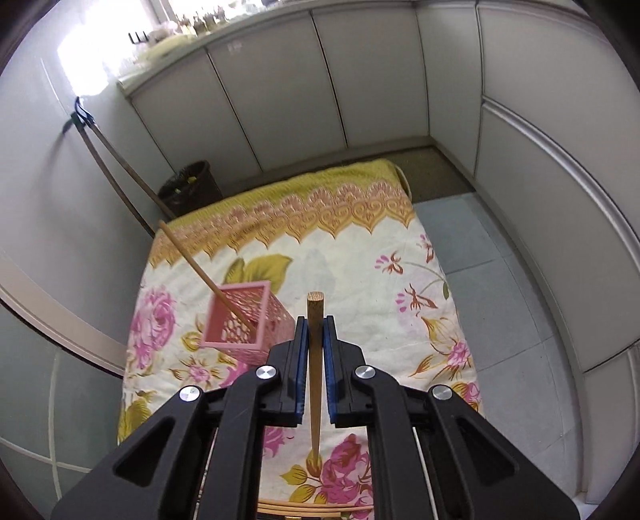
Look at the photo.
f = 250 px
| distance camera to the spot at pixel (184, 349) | 35.6 cm |
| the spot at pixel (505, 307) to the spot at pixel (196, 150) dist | 130.4 cm |
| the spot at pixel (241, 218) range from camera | 50.0 cm |
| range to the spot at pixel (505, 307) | 53.7 cm |
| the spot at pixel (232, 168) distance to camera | 104.0 cm |
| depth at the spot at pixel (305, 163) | 107.1 cm |
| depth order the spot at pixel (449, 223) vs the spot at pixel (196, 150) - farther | the spot at pixel (196, 150) |
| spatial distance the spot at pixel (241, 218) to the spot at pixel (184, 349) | 28.7 cm |
